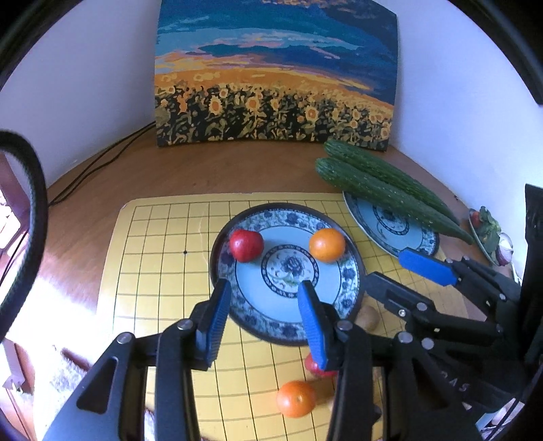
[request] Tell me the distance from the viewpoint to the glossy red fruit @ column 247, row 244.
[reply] It's roughly 0.18 m from the lens.
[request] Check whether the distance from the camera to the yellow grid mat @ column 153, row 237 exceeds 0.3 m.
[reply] No.
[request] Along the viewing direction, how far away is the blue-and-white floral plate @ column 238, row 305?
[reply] 0.16 m, roughly.
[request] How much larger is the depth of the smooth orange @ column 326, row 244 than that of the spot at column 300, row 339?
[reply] 0.04 m farther.
